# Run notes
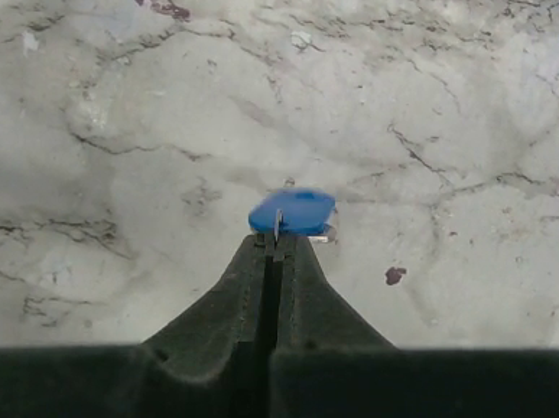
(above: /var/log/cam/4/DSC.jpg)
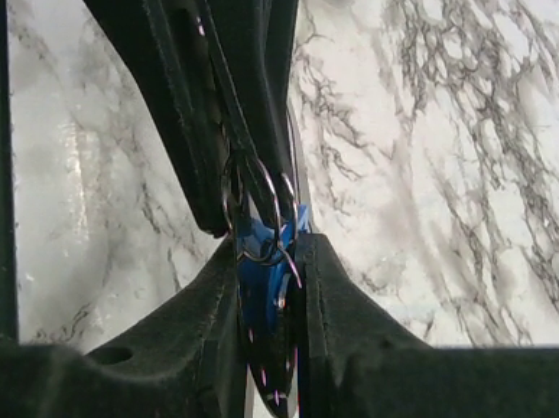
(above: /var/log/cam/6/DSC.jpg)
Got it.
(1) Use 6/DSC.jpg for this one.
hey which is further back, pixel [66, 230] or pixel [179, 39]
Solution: pixel [66, 230]
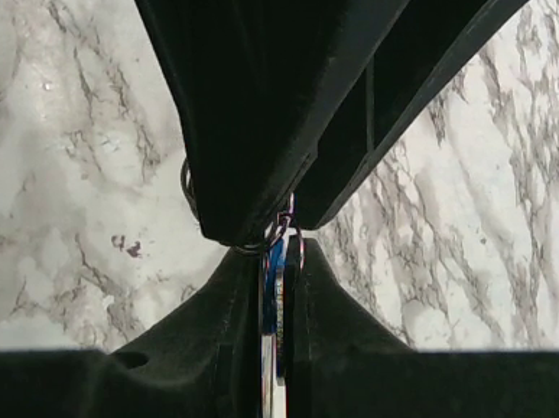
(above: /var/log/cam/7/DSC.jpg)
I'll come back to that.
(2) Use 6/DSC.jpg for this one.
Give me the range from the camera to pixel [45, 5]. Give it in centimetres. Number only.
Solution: 33.4
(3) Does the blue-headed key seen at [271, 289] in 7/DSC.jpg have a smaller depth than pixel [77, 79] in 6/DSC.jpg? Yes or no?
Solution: yes
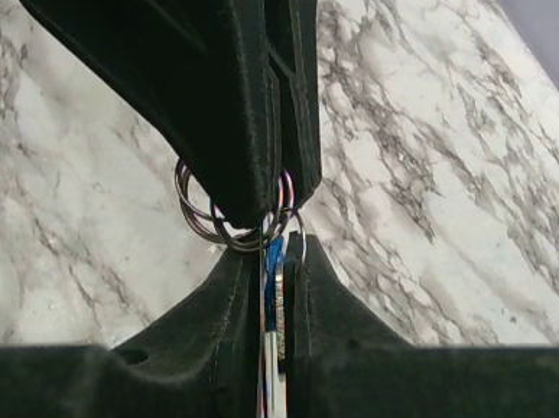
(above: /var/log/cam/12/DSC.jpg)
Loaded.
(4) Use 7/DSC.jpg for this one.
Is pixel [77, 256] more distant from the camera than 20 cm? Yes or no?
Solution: yes
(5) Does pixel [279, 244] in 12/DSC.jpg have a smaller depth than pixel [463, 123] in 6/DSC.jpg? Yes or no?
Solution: yes
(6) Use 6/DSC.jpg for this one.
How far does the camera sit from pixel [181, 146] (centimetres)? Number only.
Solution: 11.5
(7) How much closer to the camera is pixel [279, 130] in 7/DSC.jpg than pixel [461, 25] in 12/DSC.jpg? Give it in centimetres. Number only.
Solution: 59.4
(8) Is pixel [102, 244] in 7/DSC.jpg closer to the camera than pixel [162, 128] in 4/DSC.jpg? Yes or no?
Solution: no
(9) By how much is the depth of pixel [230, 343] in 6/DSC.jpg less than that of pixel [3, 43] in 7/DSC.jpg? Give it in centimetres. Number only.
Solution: 23.1
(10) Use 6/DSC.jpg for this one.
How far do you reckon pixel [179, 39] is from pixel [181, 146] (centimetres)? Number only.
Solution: 2.1
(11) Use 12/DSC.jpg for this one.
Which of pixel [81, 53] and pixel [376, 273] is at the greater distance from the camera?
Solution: pixel [376, 273]
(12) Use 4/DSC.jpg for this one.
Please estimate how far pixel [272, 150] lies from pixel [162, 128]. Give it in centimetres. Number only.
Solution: 4.4
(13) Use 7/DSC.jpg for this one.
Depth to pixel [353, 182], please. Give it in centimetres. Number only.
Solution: 12.8
